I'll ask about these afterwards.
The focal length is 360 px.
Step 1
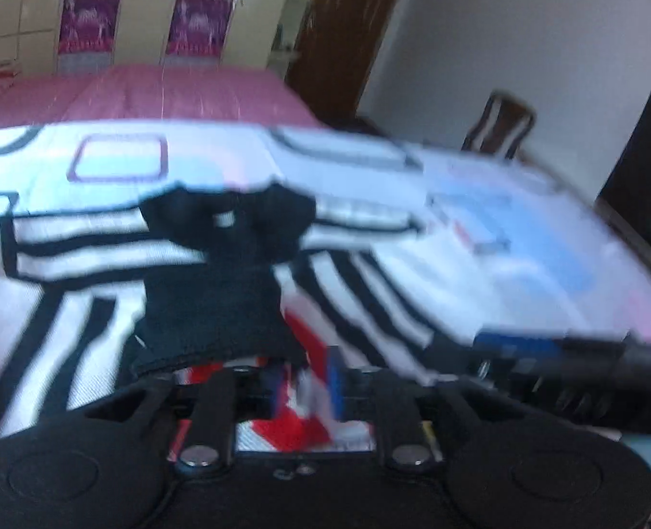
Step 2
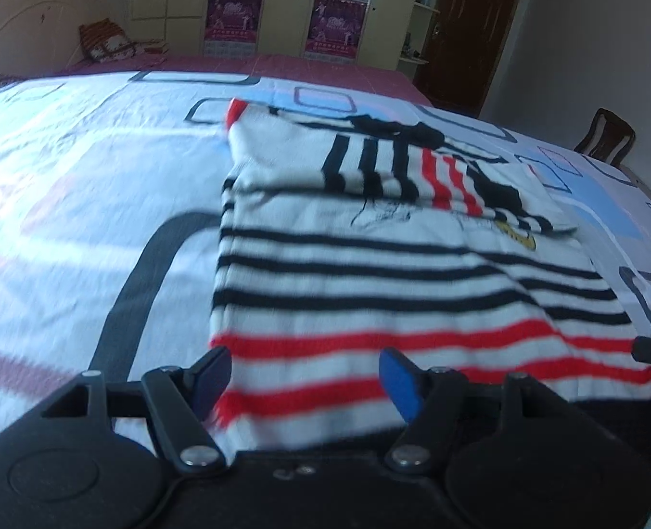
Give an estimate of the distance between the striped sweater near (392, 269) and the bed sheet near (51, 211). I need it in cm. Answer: 30 cm
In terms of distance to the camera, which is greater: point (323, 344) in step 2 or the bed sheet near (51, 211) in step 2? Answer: The bed sheet near (51, 211) in step 2
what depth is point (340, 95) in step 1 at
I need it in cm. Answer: 332 cm
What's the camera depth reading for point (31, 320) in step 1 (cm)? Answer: 15 cm
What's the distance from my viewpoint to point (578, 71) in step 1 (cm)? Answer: 160 cm
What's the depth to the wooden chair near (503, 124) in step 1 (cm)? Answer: 213 cm
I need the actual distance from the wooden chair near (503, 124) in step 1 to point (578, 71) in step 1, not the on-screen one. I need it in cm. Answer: 71 cm
